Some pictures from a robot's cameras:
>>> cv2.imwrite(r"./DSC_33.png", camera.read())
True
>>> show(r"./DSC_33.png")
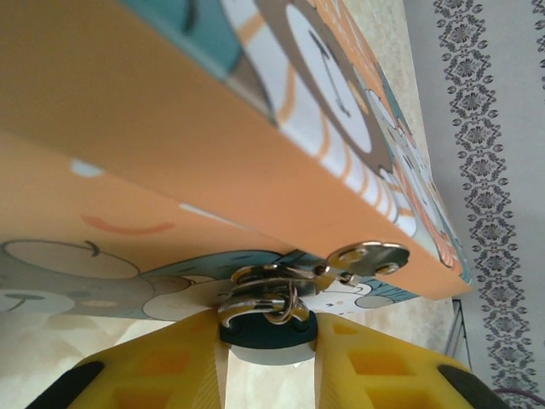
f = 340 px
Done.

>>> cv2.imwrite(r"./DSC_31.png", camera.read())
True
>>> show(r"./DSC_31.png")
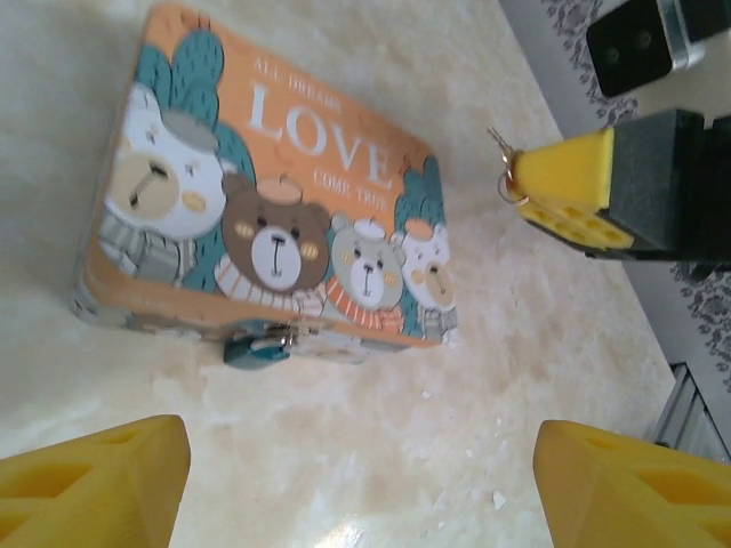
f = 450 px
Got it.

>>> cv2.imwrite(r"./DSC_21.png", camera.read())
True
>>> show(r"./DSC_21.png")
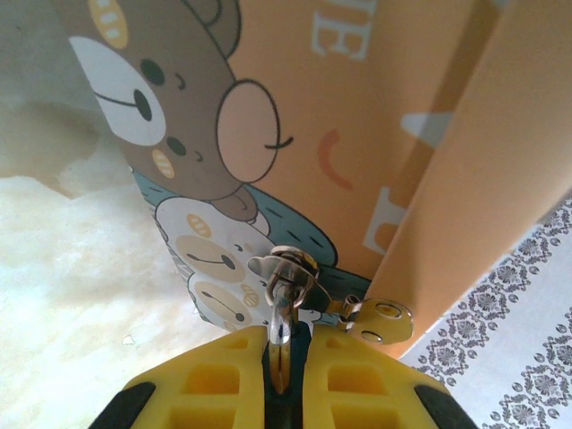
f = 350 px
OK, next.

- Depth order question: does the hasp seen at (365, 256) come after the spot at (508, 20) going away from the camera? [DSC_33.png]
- No.
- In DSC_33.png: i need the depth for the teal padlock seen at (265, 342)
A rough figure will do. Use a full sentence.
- Seen from the camera, the teal padlock seen at (265, 342) lies at a depth of 3 inches.
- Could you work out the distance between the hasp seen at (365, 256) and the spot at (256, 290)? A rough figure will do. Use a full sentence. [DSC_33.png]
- The distance separating the hasp seen at (365, 256) and the spot at (256, 290) is roughly 1 inch.
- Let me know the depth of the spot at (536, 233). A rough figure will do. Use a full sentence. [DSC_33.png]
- The z-distance from the camera to the spot at (536, 233) is 22 inches.
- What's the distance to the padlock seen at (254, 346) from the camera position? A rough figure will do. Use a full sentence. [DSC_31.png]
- The padlock seen at (254, 346) appears at a camera distance of 8 inches.
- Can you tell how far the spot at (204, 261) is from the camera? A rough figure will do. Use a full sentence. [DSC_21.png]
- The spot at (204, 261) lies at roughly 5 inches from the camera.
